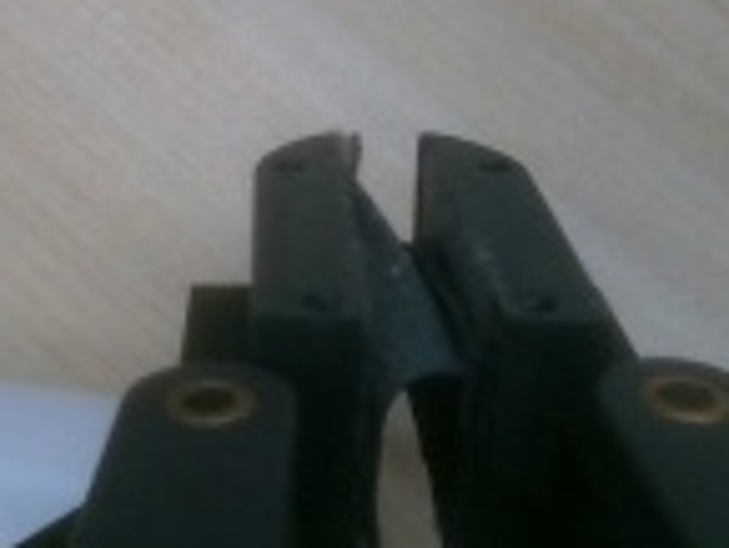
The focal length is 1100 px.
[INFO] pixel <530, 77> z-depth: 13.7 centimetres
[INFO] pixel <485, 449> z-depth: 7.9 centimetres
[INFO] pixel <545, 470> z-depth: 7.9 centimetres
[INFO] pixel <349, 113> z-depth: 13.5 centimetres
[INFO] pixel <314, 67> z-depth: 13.7 centimetres
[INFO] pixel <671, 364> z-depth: 7.7 centimetres
